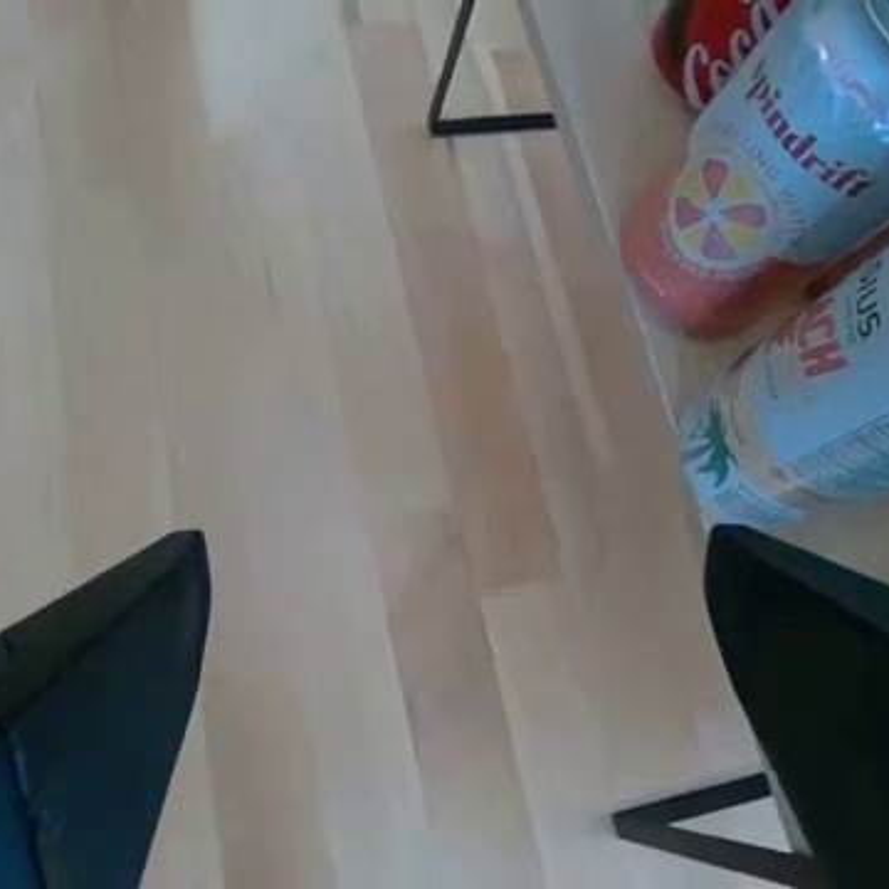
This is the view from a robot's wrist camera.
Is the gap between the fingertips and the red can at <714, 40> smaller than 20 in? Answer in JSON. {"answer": true}
